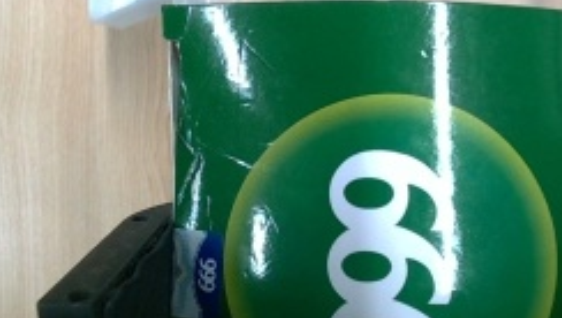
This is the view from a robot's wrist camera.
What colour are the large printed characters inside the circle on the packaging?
White

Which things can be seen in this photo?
A green package, a black object, a pale object at the top edge and a wood-grain surface

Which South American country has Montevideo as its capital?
Montevideo is the capital of Uruguay.

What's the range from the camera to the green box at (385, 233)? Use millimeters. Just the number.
73

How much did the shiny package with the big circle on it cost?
The photo can't tell us that.

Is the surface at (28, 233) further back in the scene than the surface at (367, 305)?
Yep

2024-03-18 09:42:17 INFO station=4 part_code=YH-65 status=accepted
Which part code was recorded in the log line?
YH-65

